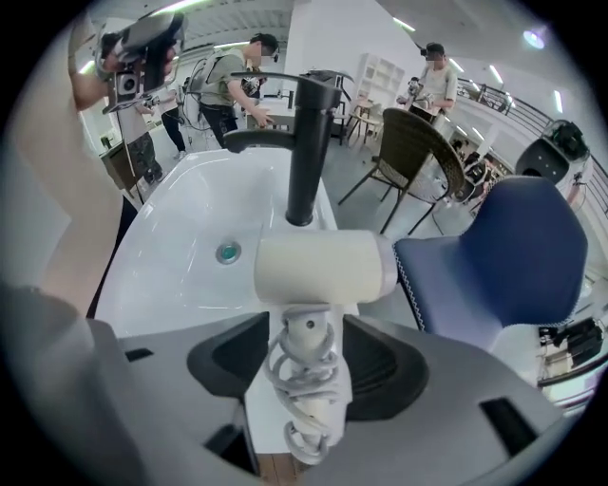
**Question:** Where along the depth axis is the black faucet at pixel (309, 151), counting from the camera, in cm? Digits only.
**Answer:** 14.3

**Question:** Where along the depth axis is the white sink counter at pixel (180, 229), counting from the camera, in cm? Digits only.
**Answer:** 28.1

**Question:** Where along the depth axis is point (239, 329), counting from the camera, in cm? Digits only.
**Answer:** 6.3

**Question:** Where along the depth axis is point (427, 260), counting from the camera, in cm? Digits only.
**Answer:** 31.9

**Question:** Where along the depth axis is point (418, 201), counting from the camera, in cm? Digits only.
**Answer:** 138.0

